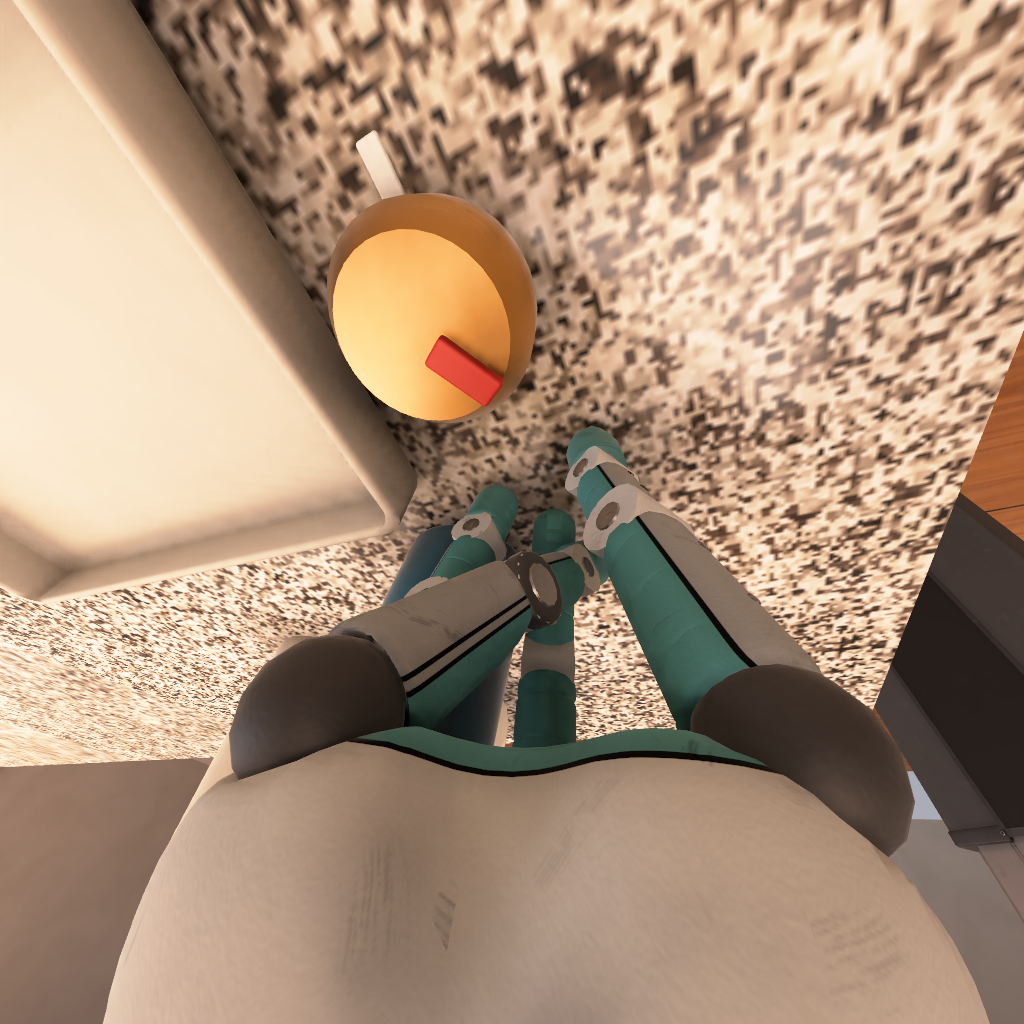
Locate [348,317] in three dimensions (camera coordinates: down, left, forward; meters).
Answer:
(-0.045, 0.038, 0.087)

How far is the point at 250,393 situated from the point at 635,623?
152mm

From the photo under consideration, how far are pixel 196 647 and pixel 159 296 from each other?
0.916ft

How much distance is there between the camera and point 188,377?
13.5 centimetres

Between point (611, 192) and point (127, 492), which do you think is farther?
point (127, 492)

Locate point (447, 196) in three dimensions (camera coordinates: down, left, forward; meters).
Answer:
(-0.071, 0.015, 0.085)

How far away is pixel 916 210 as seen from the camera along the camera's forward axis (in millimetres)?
93

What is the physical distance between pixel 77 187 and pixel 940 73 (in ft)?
0.686

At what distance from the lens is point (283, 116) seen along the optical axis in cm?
9.2

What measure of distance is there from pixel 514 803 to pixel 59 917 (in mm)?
5543

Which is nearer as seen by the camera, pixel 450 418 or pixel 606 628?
pixel 450 418

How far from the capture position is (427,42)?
8.3 centimetres

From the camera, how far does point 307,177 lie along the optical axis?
0.100m

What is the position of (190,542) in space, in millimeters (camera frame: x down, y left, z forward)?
(16, 164, 192)

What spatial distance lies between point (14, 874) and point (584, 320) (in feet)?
17.568

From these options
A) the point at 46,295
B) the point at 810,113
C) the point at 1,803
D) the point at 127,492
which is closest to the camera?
the point at 810,113

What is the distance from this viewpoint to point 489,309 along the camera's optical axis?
8.3cm

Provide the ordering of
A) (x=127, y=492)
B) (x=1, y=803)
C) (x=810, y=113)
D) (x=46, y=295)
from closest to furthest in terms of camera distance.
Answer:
(x=810, y=113)
(x=46, y=295)
(x=127, y=492)
(x=1, y=803)

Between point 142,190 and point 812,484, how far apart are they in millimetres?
234

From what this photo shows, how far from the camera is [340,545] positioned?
19.6cm

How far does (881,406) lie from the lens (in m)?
0.125

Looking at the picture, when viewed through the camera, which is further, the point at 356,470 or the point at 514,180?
the point at 356,470

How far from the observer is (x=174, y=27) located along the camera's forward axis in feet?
0.277
